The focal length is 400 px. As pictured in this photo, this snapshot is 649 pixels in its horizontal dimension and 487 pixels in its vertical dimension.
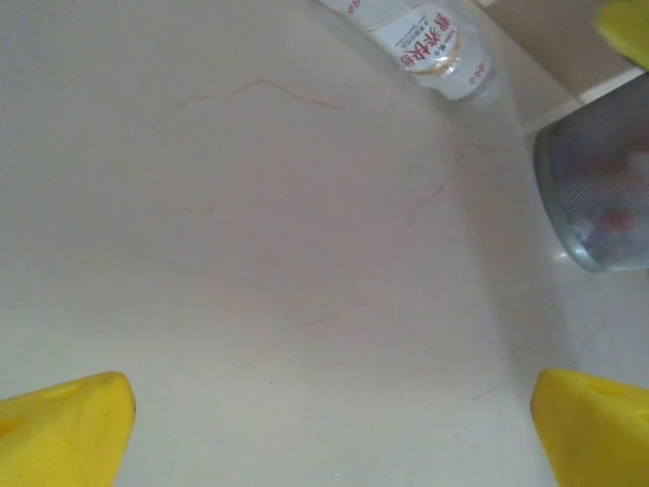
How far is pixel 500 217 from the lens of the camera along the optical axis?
41.3cm

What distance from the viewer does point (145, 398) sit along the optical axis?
0.602 ft

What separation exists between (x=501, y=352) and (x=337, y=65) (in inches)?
11.23

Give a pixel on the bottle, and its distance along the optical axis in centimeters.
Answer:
[426,51], 33.3 centimeters

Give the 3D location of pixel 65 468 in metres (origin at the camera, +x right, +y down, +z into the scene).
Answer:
(-0.048, 0.041, 0.073)

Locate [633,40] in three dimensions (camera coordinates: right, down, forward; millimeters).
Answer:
(210, -138, 270)

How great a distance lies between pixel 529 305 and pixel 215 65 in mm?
361

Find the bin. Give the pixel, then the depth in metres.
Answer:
(599, 194), 0.436 metres

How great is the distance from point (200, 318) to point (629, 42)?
333 millimetres

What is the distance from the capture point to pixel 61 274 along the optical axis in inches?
6.95

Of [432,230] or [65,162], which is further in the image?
[432,230]

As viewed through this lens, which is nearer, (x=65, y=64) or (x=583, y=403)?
(x=583, y=403)

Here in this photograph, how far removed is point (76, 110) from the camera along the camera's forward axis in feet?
0.649

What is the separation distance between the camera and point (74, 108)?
0.198m

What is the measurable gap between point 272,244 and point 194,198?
2.09 inches

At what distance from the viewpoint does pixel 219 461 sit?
0.640 ft

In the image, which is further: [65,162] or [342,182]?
[342,182]

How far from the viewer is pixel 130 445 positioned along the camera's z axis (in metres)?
0.175

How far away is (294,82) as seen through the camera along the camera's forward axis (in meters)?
0.290
